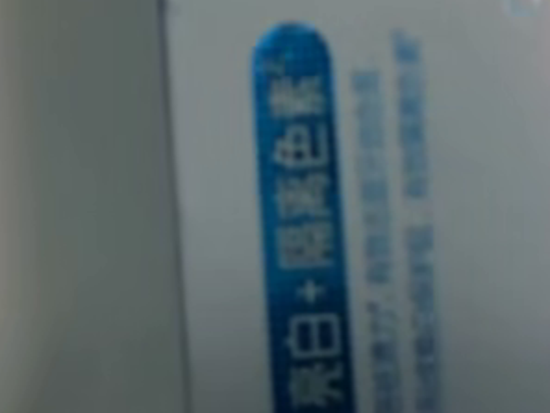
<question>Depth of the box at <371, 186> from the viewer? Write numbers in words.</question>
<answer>eleven centimetres</answer>
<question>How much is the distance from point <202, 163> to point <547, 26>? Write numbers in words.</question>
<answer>four centimetres</answer>
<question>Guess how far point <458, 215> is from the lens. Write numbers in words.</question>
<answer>eleven centimetres</answer>
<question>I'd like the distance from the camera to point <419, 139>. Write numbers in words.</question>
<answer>eleven centimetres</answer>
